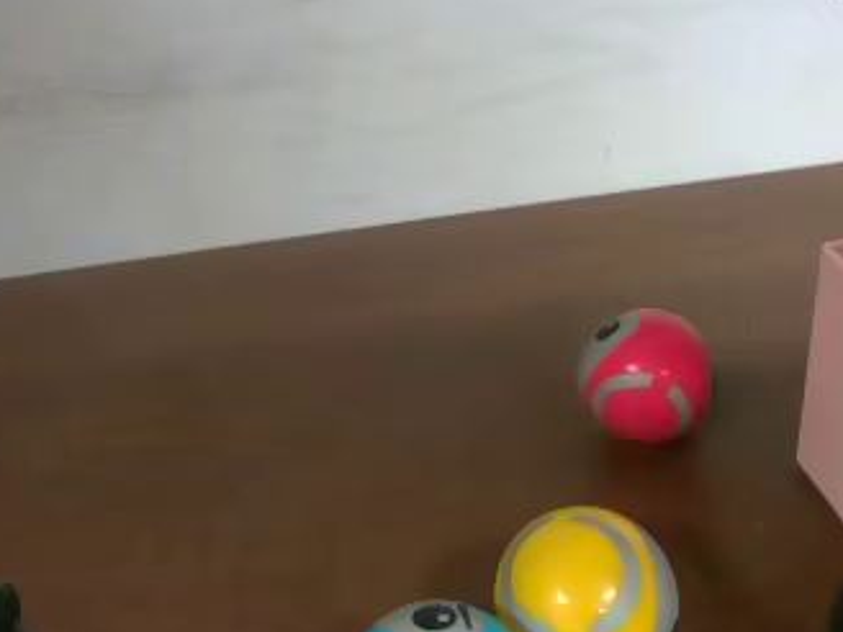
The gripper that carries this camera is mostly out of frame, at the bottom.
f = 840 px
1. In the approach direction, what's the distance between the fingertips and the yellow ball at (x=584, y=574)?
12.1 cm or so.
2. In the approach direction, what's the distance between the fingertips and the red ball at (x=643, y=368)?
23.5 cm or so.
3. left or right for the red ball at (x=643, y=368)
I'm going with right.
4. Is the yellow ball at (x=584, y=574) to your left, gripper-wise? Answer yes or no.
no
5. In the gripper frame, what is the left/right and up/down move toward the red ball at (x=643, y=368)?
Move 8.6 cm right and 9.6 cm down.
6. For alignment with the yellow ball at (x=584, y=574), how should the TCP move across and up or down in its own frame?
Go 4.4 cm right and 10.4 cm down.
